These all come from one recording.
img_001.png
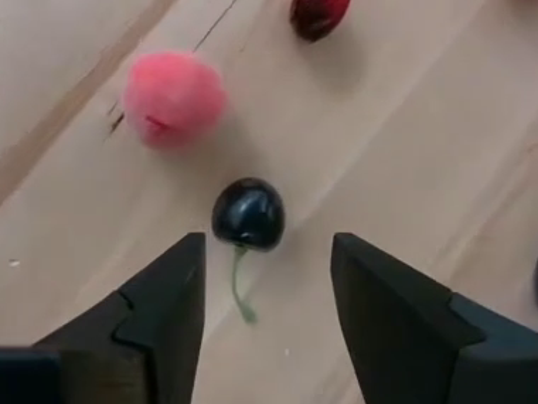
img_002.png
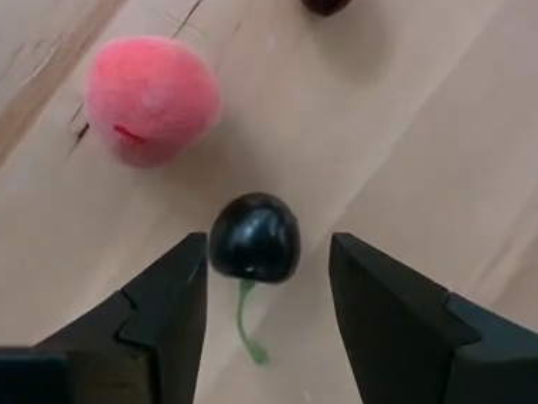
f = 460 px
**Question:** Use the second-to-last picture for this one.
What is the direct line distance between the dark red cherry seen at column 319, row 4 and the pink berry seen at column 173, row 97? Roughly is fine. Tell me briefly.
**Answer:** Close to 59 millimetres.

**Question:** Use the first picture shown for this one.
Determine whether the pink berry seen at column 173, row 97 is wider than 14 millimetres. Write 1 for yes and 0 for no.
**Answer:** 1

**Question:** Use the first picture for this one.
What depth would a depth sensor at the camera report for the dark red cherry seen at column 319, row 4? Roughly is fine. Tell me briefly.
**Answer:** Estimated at 152 millimetres.

